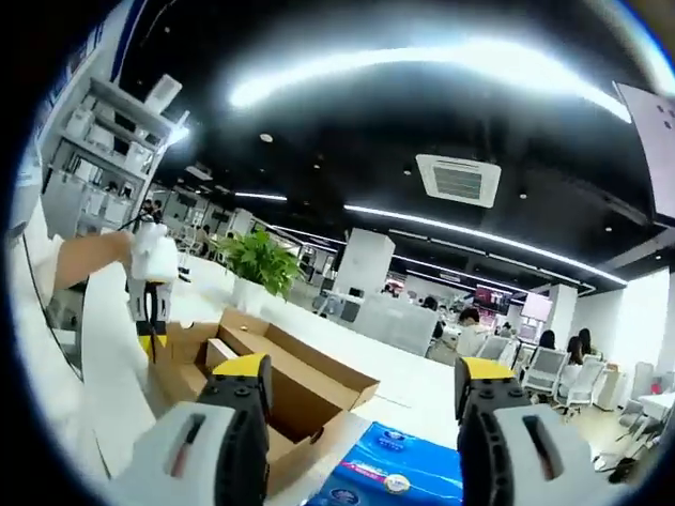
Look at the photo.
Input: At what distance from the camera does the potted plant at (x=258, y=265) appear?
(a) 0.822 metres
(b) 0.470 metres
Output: (a) 0.822 metres
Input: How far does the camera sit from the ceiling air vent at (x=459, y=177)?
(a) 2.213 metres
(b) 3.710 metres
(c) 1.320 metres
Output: (a) 2.213 metres
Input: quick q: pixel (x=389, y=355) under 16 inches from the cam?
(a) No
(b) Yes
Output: (a) No
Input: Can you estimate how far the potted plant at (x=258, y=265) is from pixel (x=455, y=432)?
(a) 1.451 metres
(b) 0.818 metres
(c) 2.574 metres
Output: (b) 0.818 metres
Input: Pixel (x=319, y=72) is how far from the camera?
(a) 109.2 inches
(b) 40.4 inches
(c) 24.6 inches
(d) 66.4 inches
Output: (d) 66.4 inches
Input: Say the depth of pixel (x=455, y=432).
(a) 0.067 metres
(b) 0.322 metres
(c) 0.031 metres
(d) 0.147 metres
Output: (b) 0.322 metres
